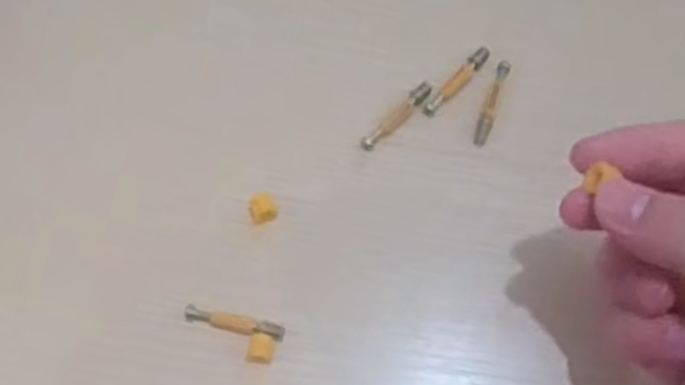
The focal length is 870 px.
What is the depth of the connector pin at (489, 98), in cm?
37.5
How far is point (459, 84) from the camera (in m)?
0.375
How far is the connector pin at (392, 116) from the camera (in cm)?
37.3
